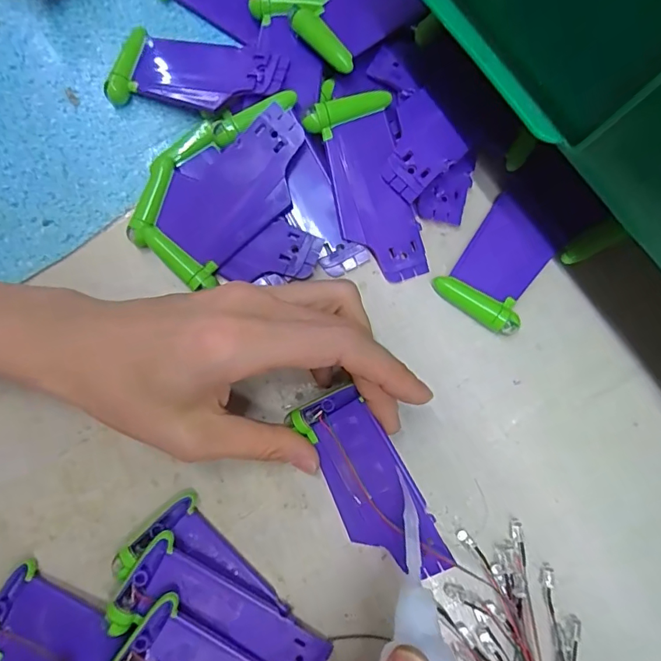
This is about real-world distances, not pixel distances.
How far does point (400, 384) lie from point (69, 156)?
20.6 centimetres

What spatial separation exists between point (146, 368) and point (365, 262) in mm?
116

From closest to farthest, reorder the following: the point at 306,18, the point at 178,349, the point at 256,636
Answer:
the point at 178,349 < the point at 256,636 < the point at 306,18

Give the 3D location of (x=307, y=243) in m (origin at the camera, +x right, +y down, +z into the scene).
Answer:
(-0.011, -0.042, 0.229)

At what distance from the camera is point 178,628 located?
0.635 ft

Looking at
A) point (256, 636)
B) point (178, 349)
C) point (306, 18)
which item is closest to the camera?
point (178, 349)

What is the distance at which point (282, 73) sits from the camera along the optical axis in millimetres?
235

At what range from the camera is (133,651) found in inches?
7.50

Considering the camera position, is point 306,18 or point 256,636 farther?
point 306,18

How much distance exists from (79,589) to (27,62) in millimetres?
267

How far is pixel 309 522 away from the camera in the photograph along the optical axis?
0.713ft

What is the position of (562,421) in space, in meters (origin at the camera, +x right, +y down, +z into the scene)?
(0.111, 0.044, 0.225)

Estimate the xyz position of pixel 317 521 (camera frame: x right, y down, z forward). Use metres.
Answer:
(-0.006, 0.089, 0.218)

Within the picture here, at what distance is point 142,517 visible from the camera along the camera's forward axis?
21.8cm

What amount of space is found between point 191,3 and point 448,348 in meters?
0.229

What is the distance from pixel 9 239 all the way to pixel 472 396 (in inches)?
9.63

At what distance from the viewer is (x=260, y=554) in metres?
0.215

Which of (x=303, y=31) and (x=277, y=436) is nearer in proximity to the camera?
(x=277, y=436)

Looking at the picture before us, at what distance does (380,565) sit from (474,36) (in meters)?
0.223

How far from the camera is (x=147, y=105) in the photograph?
24.9 cm

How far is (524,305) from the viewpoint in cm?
22.9

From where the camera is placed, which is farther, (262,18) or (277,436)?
(262,18)

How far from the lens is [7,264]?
0.772 feet
